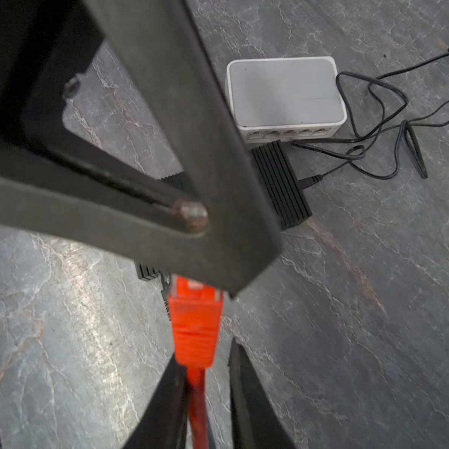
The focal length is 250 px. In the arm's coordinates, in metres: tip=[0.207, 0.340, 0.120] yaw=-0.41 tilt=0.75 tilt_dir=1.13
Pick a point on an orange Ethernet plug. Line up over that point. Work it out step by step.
Orange Ethernet plug: pixel (195, 326)
Where the gripper would land: (205, 360)
Error right in the picture: about -0.003 m
Error up in the picture: about 0.015 m
Picture right, in the arm's axes = (cos(yaw), sin(yaw)) = (cos(-0.41), sin(-0.41)) = (0.917, -0.399)
Picture up, in the arm's axes = (-sin(yaw), cos(yaw)) = (0.399, 0.917)
Move = error right * picture right + error up * picture up = -0.003 * (0.917, -0.399) + 0.015 * (0.399, 0.917) = (0.003, 0.015) m
Goal = tip + move = (0.207, 0.340) + (0.003, 0.015) = (0.210, 0.355) m
Length of the move = sqrt(0.003^2 + 0.015^2) = 0.015 m
Already lined up (within 0.02 m)? 0.015 < 0.02, so yes
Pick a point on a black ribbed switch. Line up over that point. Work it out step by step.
Black ribbed switch: pixel (280, 182)
Where the gripper would land: (205, 360)
Error right in the picture: about 0.063 m
Error up in the picture: about 0.101 m
Picture right, in the arm's axes = (cos(yaw), sin(yaw)) = (cos(-0.41), sin(-0.41)) = (0.917, -0.399)
Picture up, in the arm's axes = (-sin(yaw), cos(yaw)) = (0.399, 0.917)
Move = error right * picture right + error up * picture up = 0.063 * (0.917, -0.399) + 0.101 * (0.399, 0.917) = (0.098, 0.067) m
Goal = tip + move = (0.207, 0.340) + (0.098, 0.067) = (0.305, 0.407) m
Length of the move = sqrt(0.098^2 + 0.067^2) = 0.119 m
Already lined up (within 0.02 m)? 0.119 >= 0.02, so no
